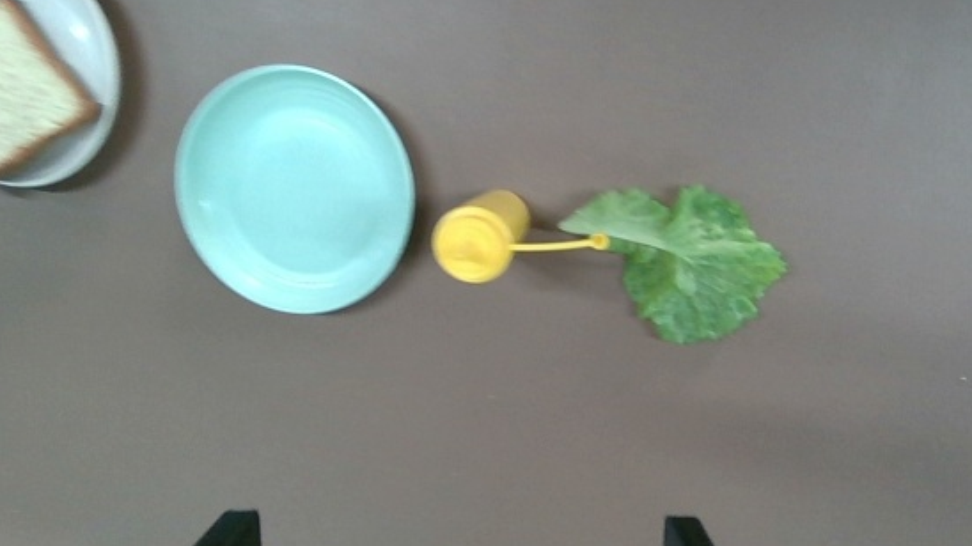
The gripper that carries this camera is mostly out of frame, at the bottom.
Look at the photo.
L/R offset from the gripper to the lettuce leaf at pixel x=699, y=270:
158 millimeters right.
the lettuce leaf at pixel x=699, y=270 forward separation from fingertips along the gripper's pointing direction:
369 millimeters.
